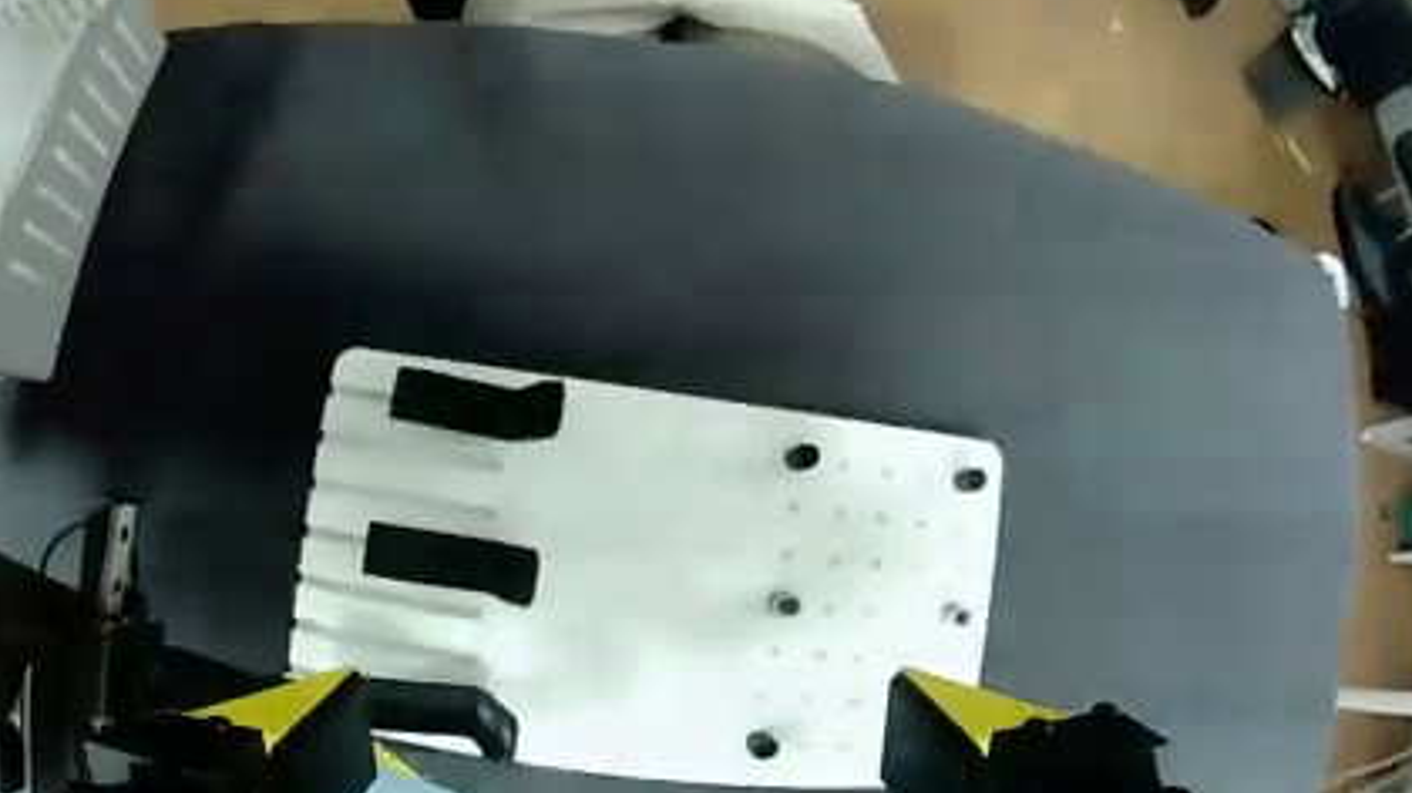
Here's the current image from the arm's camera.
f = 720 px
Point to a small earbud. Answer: I'd need a view that shows the small earbud, and this one doesn't.
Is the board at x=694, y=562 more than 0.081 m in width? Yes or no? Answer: yes
